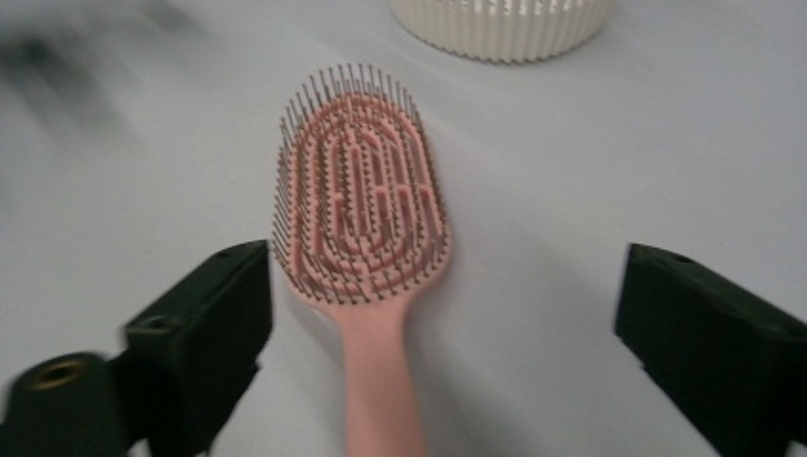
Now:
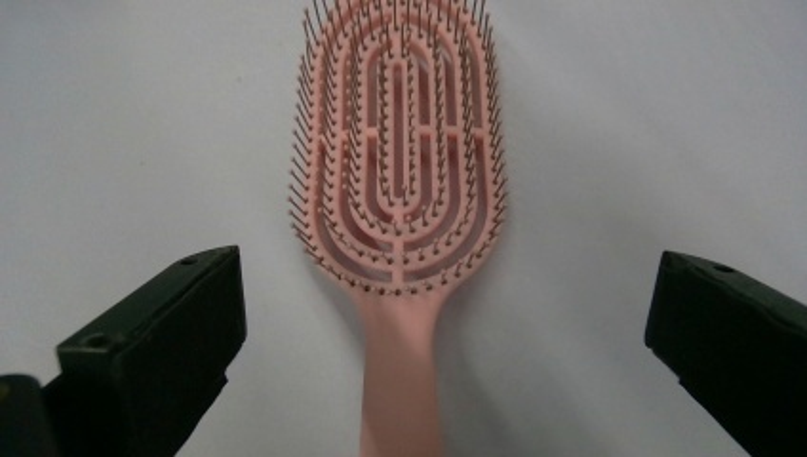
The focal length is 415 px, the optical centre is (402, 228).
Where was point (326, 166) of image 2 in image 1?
[304, 225]
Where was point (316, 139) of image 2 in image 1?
[295, 209]
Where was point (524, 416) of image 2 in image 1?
[500, 407]
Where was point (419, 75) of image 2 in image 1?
[371, 155]
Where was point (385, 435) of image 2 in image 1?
[367, 416]
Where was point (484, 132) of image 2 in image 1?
[427, 186]
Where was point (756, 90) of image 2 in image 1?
[625, 134]
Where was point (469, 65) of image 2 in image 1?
[408, 144]
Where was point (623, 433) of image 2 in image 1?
[593, 407]
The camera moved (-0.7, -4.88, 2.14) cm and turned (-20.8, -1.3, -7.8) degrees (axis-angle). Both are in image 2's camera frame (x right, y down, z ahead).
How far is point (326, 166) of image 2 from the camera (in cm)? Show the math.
Same point in image 1: (304, 225)
Lens distortion: small
With the camera's turn undone = (304, 225) rotated by (20.8, 1.3, 7.8) degrees = (319, 54)
Parallax in y = 54 - 166 = -112 px
Pixels from centre = 54 - 228 = -174 px
Depth = (focal length * move down - pixels from centre * move ahead) / parallax = (415 * (-4.88) - (-174) * 2.14) / (-112) = (-2025.2 - (-372.36)) / (-112) = -1652.84 / (-112) = 14.8 cm
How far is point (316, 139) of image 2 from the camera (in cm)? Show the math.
Same point in image 1: (295, 209)
Lens distortion: small
With the camera's turn undone = (295, 209) rotated by (20.8, 1.3, 7.8) degrees = (310, 34)
Parallax in y = 34 - 139 = -105 px
Pixels from centre = 34 - 228 = -194 px
Depth = (focal length * move down - pixels from centre * move ahead) / parallax = (415 * (-4.88) - (-194) * 2.14) / (-105) = (-2025.2 - (-415.16)) / (-105) = -1610.04 / (-105) = 15.3 cm
